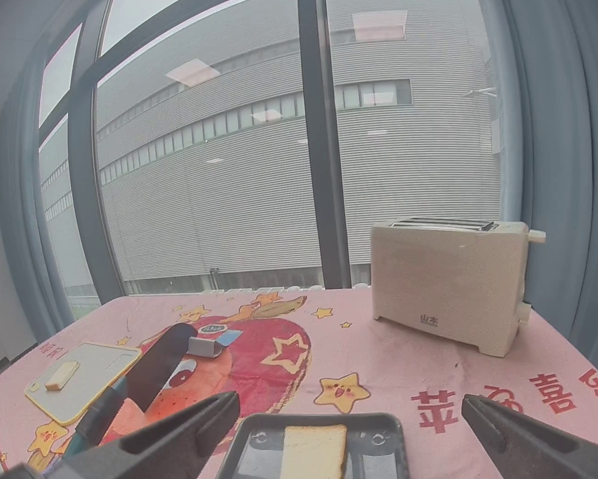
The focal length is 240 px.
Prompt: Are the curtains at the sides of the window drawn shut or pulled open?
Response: Pulled open

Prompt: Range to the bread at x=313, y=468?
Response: 5.3 inches.

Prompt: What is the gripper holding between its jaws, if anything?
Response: Nothing; it is empty

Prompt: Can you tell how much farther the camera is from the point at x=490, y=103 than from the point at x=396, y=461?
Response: 19.2 inches.

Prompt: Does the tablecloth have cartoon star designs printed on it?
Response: Yes, there are cartoon stars printed on the tablecloth.

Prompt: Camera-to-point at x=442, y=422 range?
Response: 5.9 inches.

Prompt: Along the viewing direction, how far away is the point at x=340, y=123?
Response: 31.7 inches.

